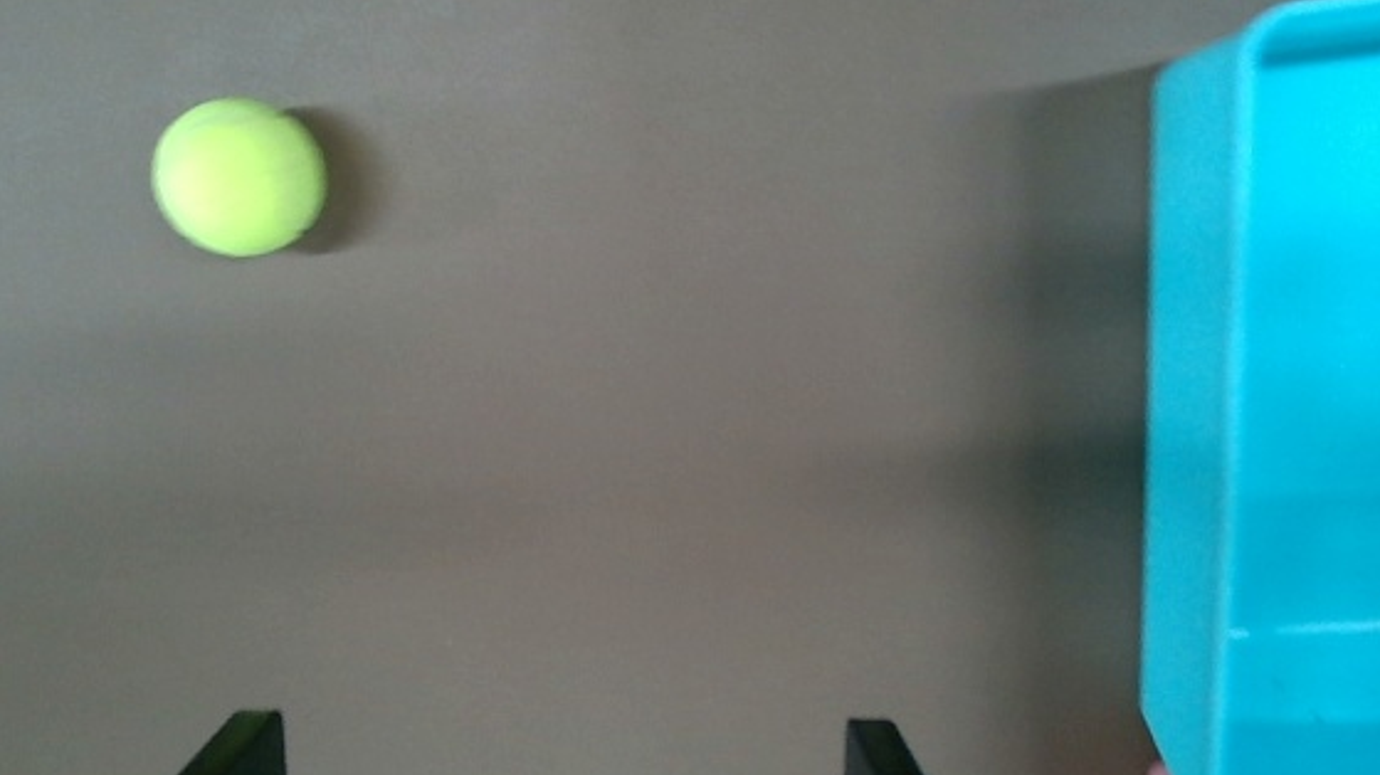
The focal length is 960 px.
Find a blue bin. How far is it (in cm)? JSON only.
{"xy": [1280, 689], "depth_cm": 43.7}
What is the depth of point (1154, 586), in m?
0.405
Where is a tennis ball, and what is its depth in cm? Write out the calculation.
Pixel: (238, 166)
Opposite edges: (154, 177), (324, 177)
Span in pixels = 324 - 154 = 170 px
Actual span ≈ 6.8 cm
Depth = focal length * actual span / span in pixels = 960 * 6.8 / 170 = 38.4 cm
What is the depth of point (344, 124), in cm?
43.9
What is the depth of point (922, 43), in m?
0.395
